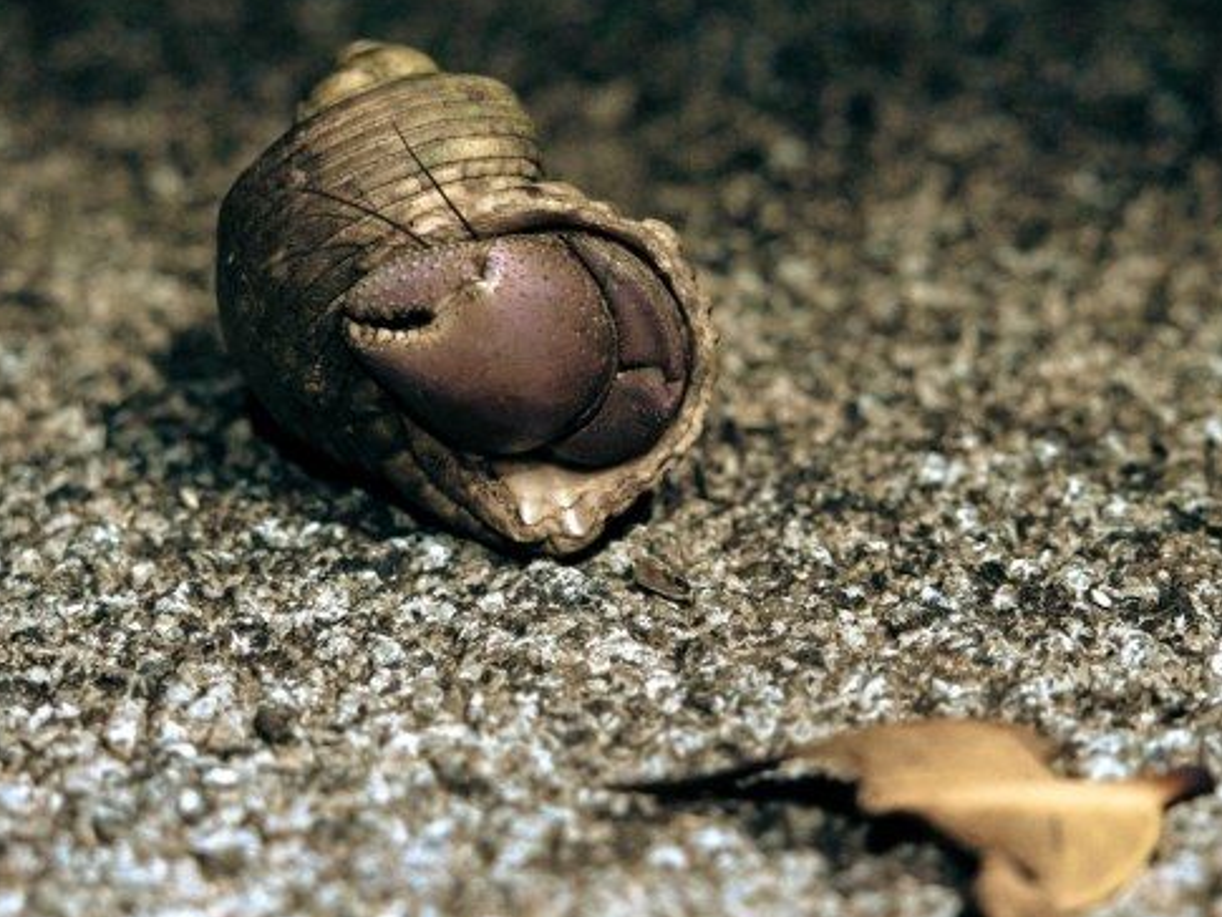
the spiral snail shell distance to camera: 27 cm
